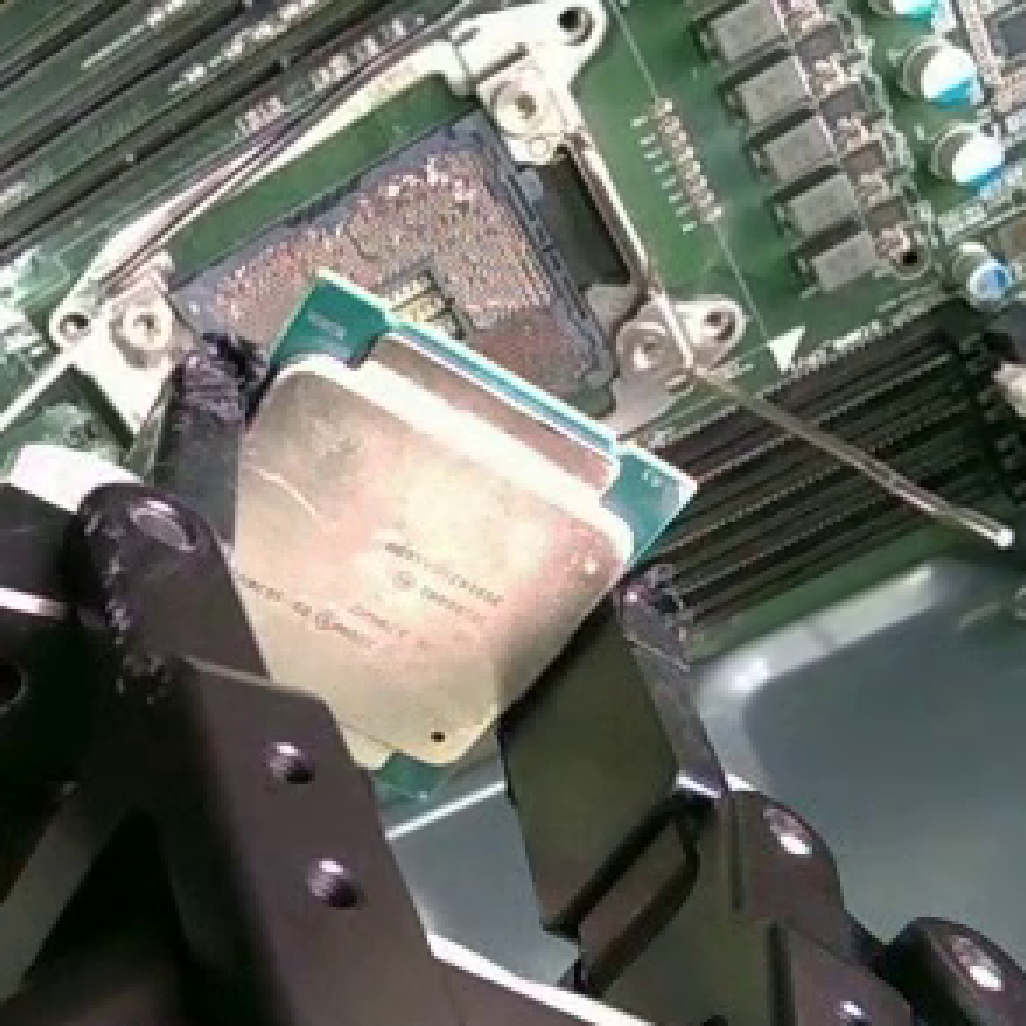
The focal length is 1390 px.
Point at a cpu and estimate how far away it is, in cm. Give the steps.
Pixel: (421, 572)
Edges: (238, 450), (565, 641)
Size in the image = sqrt((565 - 238)^2 + (641 - 450)^2) = 379 px
Actual size: about 4.1 cm
Distance = focal length * actual size / size in the image = 1390 * 4.1 / 379 = 15.0 cm
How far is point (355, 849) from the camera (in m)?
0.084
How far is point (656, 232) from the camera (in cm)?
22.7
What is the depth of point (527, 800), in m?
0.147
